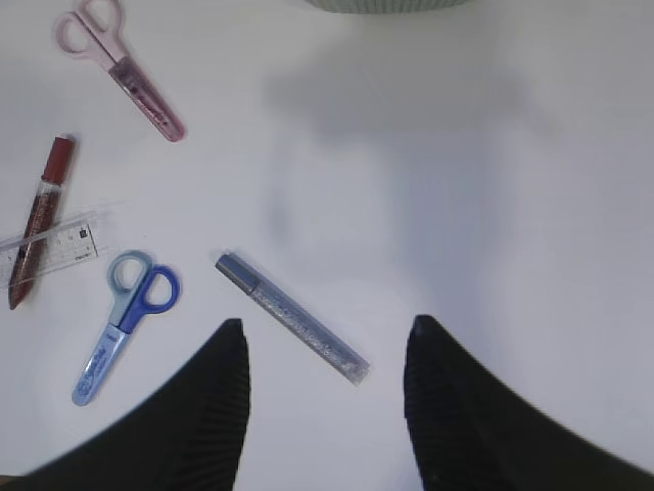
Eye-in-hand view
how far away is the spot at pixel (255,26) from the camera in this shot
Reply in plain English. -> Maybe 35.3 cm.
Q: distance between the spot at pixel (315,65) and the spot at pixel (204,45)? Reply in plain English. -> Somewhere around 8.1 cm.
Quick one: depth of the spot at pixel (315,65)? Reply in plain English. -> Its depth is about 34.9 cm.
